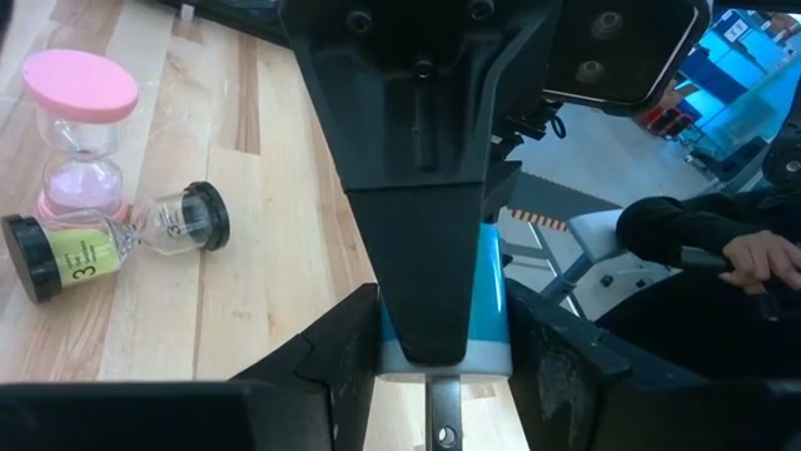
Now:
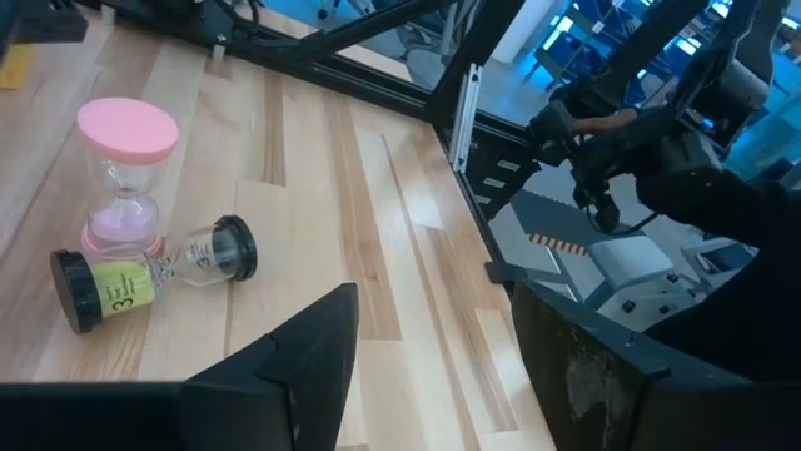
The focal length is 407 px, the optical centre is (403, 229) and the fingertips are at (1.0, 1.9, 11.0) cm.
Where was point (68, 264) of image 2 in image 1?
[21, 231]
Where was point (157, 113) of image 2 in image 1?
[112, 67]
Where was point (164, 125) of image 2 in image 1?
[121, 81]
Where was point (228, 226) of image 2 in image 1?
[198, 192]
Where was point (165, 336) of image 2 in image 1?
[133, 306]
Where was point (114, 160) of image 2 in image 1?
[67, 119]
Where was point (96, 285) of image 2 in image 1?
[54, 252]
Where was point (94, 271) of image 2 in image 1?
[51, 238]
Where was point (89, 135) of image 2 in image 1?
[36, 89]
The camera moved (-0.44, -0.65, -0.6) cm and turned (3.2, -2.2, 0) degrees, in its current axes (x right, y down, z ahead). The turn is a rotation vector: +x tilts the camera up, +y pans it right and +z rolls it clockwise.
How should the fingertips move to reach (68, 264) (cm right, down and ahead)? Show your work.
Match in image 1: (21, 231)
Lens distortion: small
With the camera's turn undone = (21, 231) rotated by (-3.2, 2.2, 0) degrees = (49, 253)
Shift in x = 49 - 68 = -19 px
Pixels from centre = 49 - 403 = -354 px
Depth = (focal length × move right - pixels from centre × move ahead) / shift = (407 × (-0.44) - (-354) × (-0.6)) / (-19) = (-179.08 - 212.4) / (-19) = -391.48 / (-19) = 20.6 cm
Right of the camera ≈ -17.2 cm
Down from the camera ≈ 1.8 cm
Offset = (right, down, depth) - fingertips = (-17.2, 1.8, 20.6) - (1.0, 1.9, 11.0) = (-18.2, -0.1, 9.6) cm
Is that point where the fingertips would close? no
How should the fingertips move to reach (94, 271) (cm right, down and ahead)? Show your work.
Match in image 1: (51, 238)
Lens distortion: small
With the camera's turn undone = (51, 238) rotated by (-3.2, 2.2, 0) degrees = (77, 260)
Shift in x = 77 - 94 = -17 px
Pixels from centre = 77 - 403 = -326 px
Depth = (focal length × move right - pixels from centre × move ahead) / shift = (407 × (-0.44) - (-326) × (-0.6)) / (-17) = (-179.08 - 195.6) / (-17) = -374.68 / (-17) = 22.0 cm
Right of the camera ≈ -16.9 cm
Down from the camera ≈ 2.3 cm
Offset = (right, down, depth) - fingertips = (-16.9, 2.3, 22.0) - (1.0, 1.9, 11.0) = (-17.9, 0.4, 11.0) cm
Is that point where the fingertips would close? no
